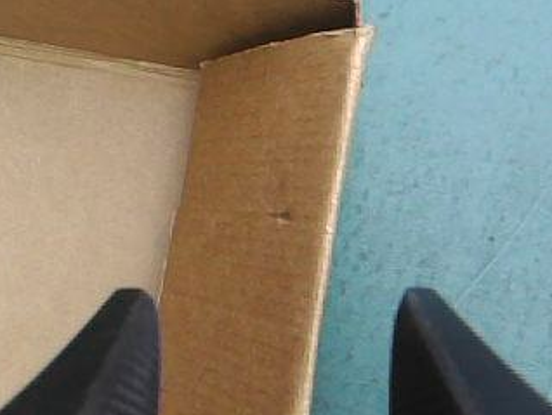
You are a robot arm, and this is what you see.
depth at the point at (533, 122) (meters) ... 0.353
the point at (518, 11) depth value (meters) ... 0.358
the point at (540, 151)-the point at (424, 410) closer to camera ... point at (424, 410)
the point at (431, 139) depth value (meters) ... 0.354
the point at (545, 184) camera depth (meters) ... 0.351
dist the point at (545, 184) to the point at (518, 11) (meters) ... 0.074
